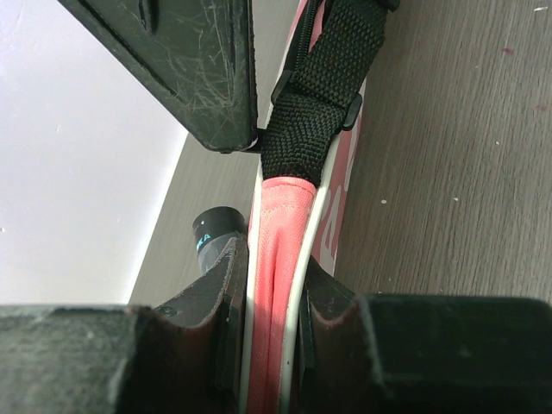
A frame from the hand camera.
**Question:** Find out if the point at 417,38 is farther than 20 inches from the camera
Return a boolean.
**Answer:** false

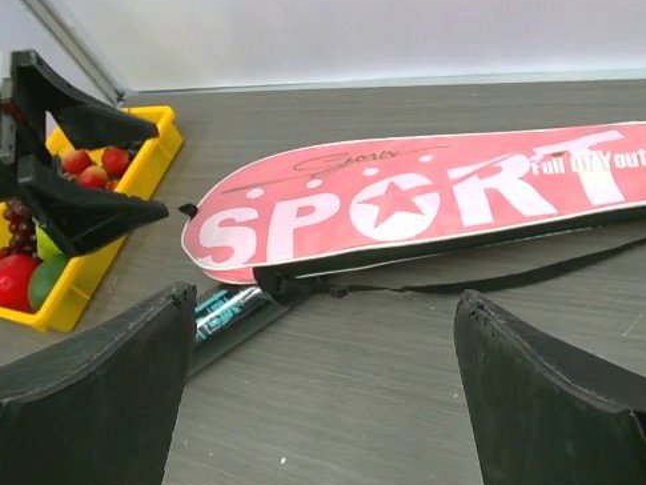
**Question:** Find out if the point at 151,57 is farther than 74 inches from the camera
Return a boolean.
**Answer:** false

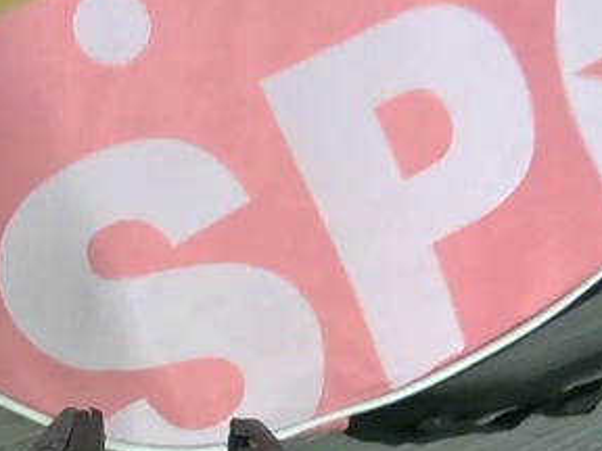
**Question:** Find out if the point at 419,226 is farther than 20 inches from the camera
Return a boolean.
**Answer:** false

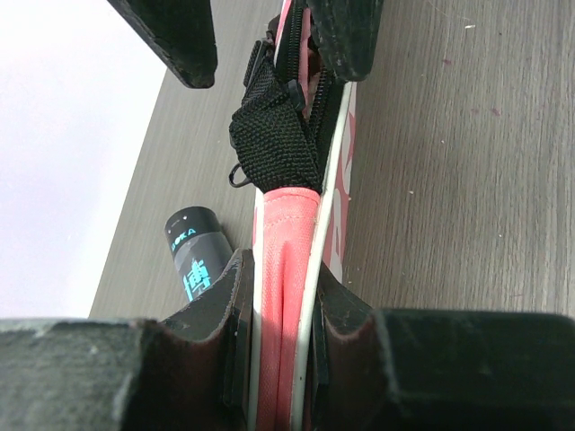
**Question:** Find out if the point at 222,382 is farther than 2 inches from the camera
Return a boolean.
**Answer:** true

